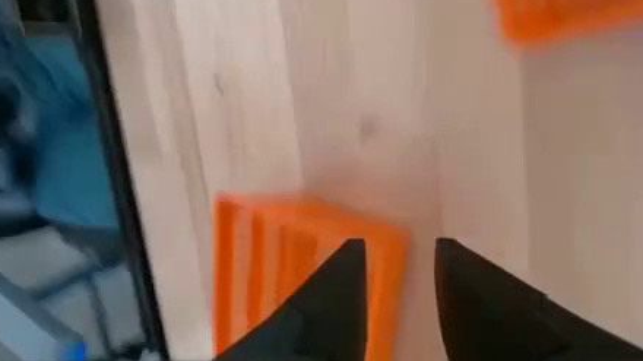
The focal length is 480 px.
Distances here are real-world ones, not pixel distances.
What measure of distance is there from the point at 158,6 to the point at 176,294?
0.24 metres

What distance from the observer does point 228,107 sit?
0.34 m

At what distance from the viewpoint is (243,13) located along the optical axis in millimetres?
312

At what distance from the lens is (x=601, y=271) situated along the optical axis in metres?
0.22

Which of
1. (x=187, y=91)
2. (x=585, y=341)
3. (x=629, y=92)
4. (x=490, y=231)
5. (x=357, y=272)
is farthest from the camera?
(x=187, y=91)

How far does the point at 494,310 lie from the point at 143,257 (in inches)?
16.78

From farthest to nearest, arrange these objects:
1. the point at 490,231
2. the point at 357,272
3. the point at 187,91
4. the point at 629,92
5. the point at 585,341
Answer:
1. the point at 187,91
2. the point at 490,231
3. the point at 629,92
4. the point at 357,272
5. the point at 585,341

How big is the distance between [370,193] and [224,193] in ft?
0.41

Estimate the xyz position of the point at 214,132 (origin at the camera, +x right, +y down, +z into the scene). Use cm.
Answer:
(-7.7, -3.5, 35.1)

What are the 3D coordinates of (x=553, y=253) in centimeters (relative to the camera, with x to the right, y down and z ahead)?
(11.8, 3.7, 22.9)

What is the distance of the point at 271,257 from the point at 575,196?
0.20m

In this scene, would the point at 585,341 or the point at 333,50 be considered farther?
the point at 333,50

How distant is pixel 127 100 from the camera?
0.40m

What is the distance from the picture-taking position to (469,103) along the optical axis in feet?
0.78

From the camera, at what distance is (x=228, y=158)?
0.35 metres

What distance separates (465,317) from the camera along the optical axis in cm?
8.4

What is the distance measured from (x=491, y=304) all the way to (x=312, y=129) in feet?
0.78

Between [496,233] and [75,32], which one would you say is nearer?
[496,233]

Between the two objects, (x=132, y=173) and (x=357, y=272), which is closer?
(x=357, y=272)

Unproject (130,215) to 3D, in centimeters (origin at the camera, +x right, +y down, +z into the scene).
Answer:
(-17.1, 3.2, 44.1)

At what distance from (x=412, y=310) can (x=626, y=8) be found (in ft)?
0.64

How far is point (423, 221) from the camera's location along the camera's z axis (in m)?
0.27

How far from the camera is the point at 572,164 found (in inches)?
8.47
